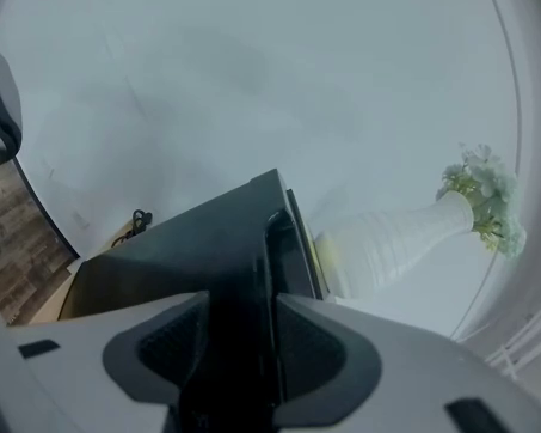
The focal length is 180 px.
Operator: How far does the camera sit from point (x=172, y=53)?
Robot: 0.288 meters.
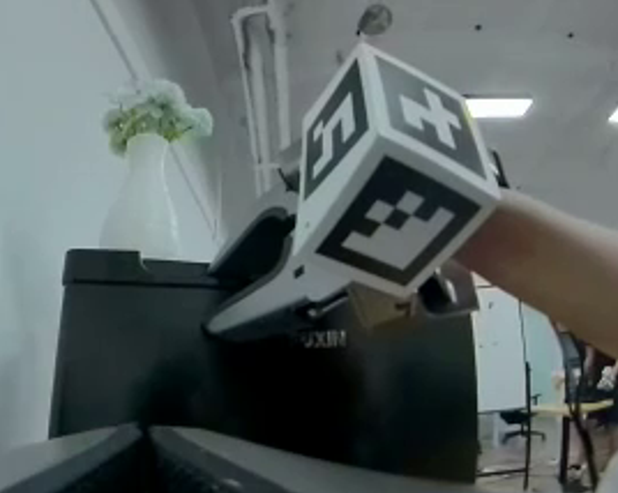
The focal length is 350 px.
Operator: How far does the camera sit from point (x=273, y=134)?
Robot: 2.753 meters.
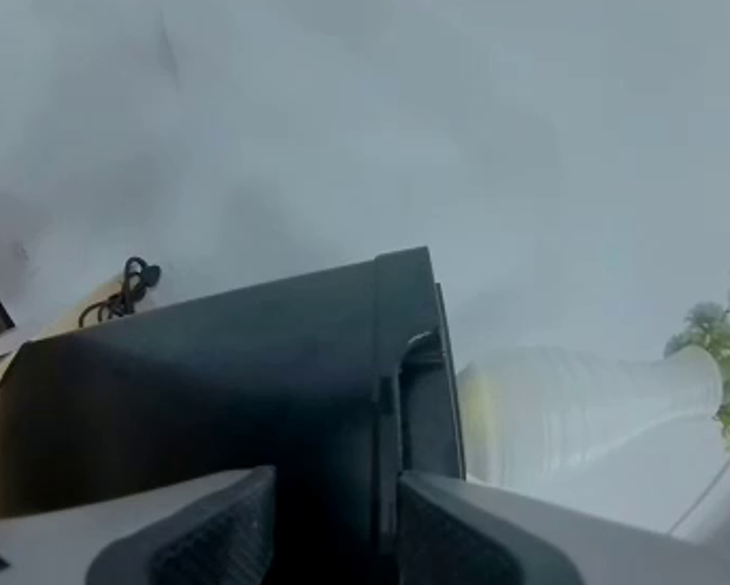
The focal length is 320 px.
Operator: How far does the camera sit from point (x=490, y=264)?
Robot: 0.455 meters.
